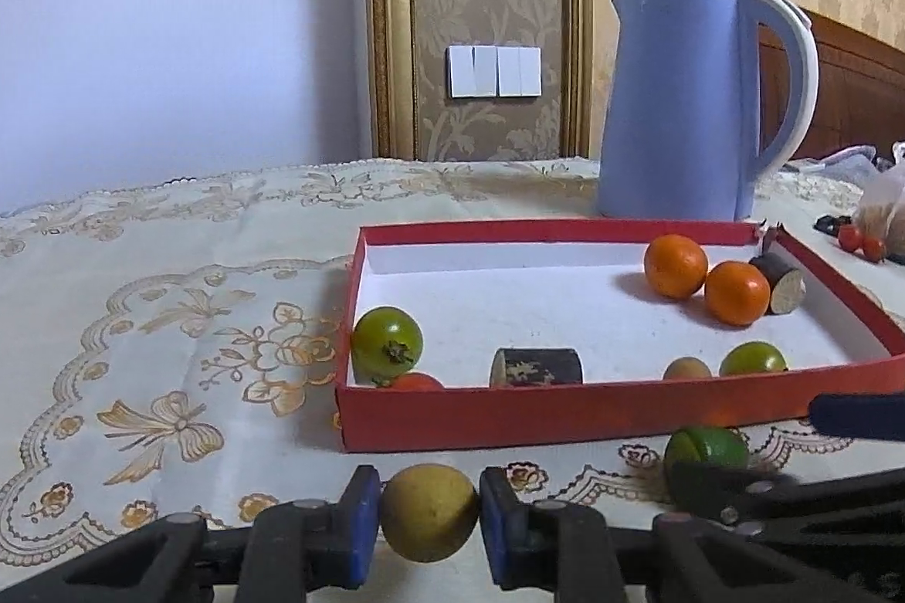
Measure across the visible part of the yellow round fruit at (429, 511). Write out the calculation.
Real size ≈ 2.5 cm
Edges: (429, 463), (429, 563)
Size in the image = 563 − 463 = 100 px
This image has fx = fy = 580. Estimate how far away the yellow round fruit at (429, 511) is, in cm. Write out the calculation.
Distance = focal length × real size / size in the image = 580 × 2.5 / 100 = 14.5 cm
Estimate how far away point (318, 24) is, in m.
0.855
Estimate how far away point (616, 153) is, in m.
0.478
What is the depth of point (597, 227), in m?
0.389
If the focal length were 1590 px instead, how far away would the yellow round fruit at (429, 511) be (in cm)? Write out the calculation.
Distance = focal length × real size / size in the image = 1590 × 2.5 / 100 = 39.8 cm
